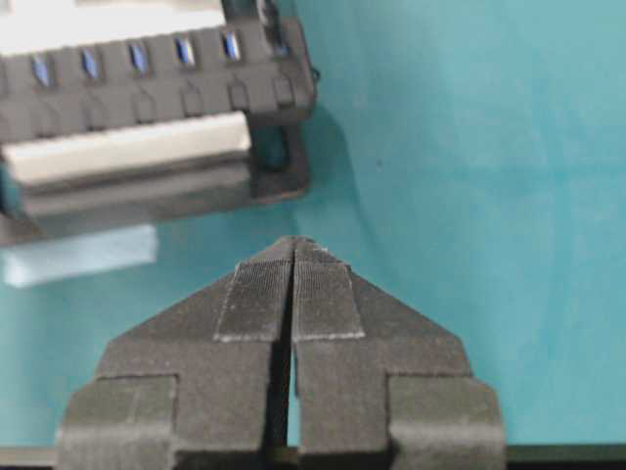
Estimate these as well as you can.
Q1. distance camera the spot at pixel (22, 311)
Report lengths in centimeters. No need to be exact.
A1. The camera is 30 cm from the spot at pixel (22, 311).

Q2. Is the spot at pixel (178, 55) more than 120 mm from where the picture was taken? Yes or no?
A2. yes

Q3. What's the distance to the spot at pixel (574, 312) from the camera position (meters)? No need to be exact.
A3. Its depth is about 0.33 m.

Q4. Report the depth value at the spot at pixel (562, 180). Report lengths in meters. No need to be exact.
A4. Approximately 0.35 m.

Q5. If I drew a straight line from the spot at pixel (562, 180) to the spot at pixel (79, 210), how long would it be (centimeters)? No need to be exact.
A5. 25 cm

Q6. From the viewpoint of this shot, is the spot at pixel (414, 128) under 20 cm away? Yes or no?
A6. no

